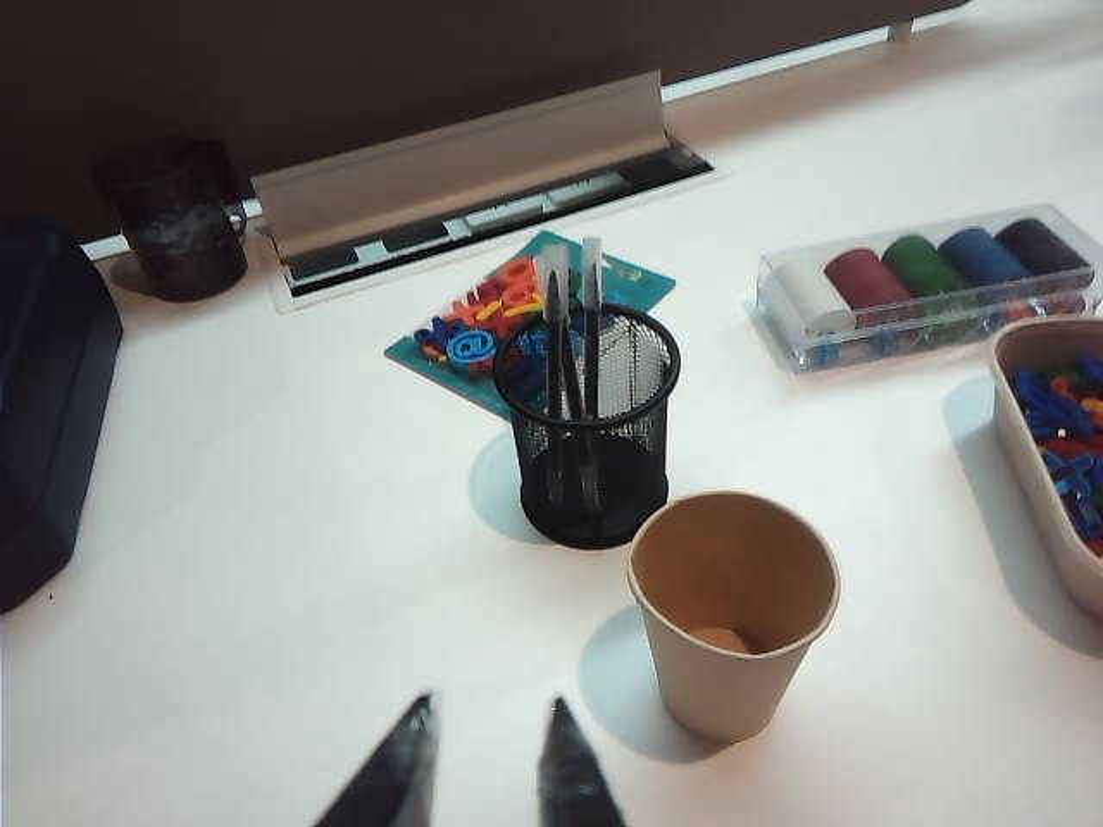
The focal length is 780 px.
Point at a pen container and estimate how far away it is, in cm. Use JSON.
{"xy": [586, 433], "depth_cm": 34.9}
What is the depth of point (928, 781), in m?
0.320
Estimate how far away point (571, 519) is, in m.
0.403
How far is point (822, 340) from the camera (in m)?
0.479
